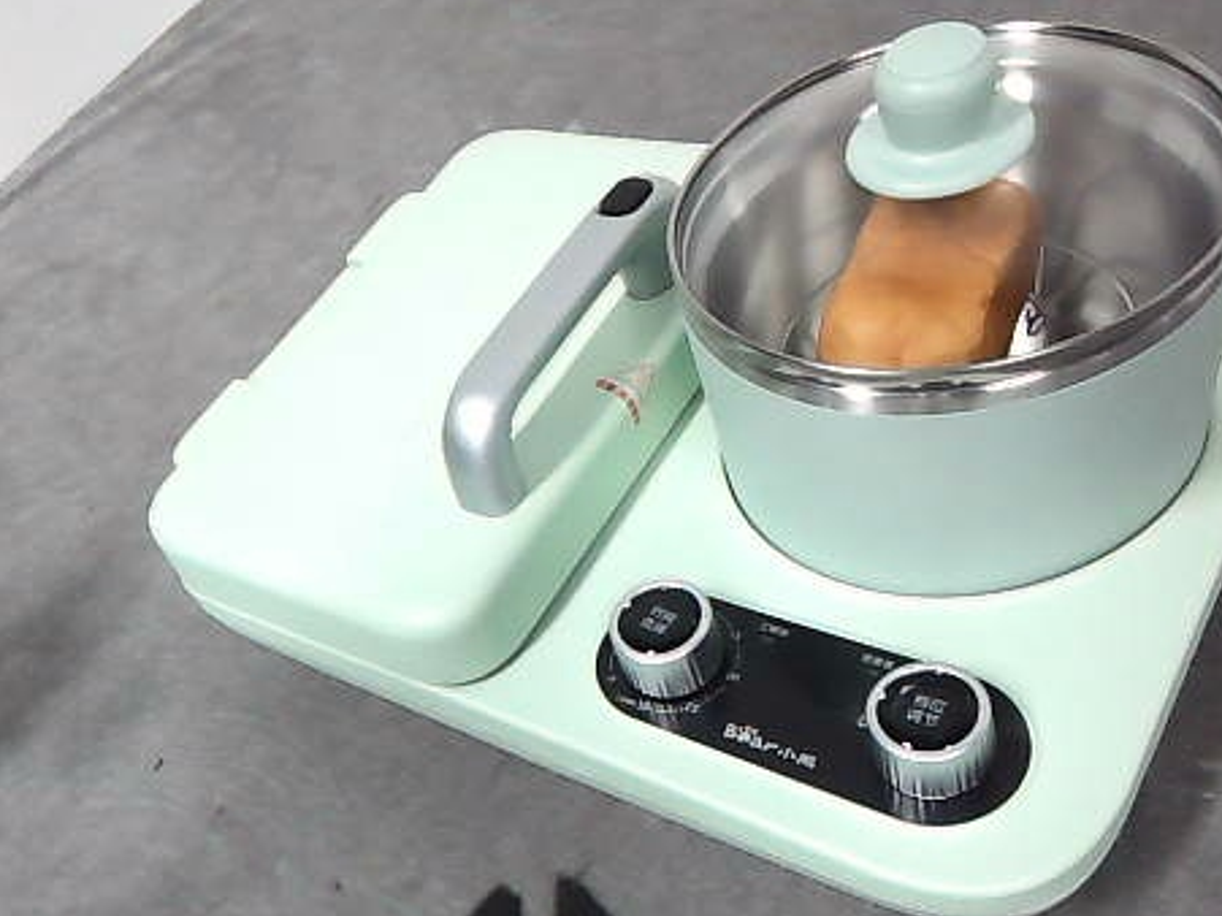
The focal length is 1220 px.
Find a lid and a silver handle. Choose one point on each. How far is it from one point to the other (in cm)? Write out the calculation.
Lid: at (307, 516), depth ≈ 44.5 cm
Silver handle: at (621, 237), depth ≈ 42.2 cm
Gap across the image ≈ 14.7 cm
Depth gap = 44.5 − 42.2 = 2.3 cm
Straight-line distance = √(gap across the image² + depth gap²) = √(14.7² + 2.3²) = 14.9 cm
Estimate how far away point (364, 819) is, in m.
0.465
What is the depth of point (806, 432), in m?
0.348
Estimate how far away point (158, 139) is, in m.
0.876
